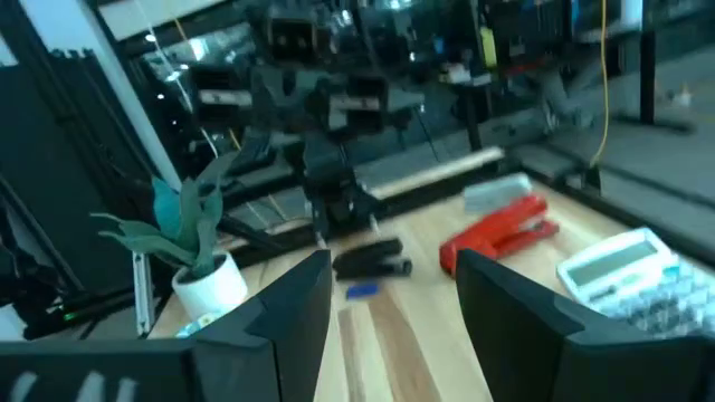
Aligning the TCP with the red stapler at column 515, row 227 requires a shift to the right.
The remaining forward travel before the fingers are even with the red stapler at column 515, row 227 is thirty-six centimetres.
